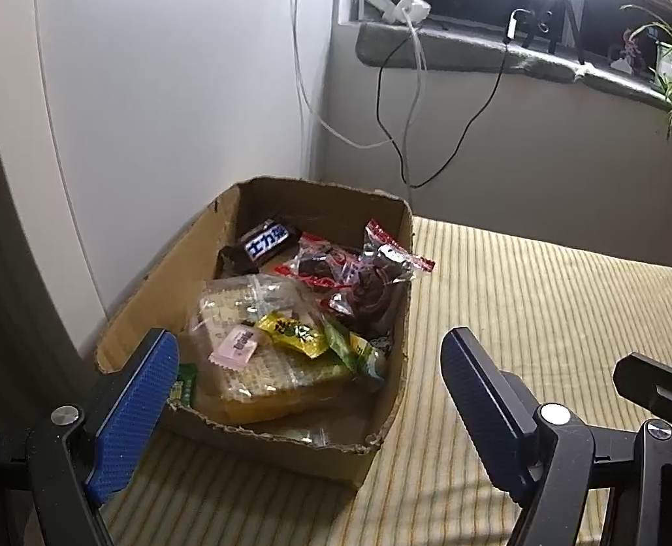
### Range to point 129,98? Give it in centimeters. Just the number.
21.8

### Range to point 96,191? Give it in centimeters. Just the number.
21.3

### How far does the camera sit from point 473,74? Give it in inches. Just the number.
24.7

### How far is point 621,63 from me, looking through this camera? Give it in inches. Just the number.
37.8

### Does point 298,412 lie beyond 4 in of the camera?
yes

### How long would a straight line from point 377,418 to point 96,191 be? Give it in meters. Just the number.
0.222

